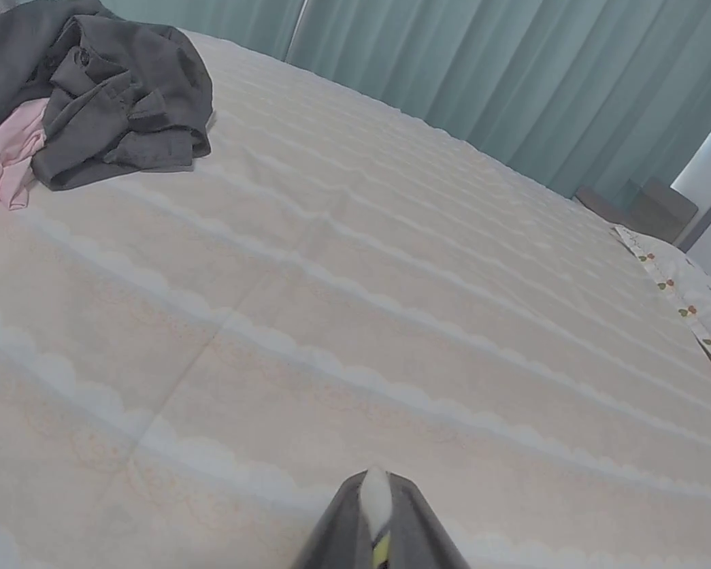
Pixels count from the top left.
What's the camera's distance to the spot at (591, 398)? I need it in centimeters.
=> ~26.4 centimeters
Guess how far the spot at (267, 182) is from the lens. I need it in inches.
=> ~13.3 inches
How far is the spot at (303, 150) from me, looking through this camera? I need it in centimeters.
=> ~43.9 centimeters
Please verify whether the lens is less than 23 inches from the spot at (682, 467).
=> yes
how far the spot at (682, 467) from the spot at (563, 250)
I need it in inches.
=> ~16.1 inches
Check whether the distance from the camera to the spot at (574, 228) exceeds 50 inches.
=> no
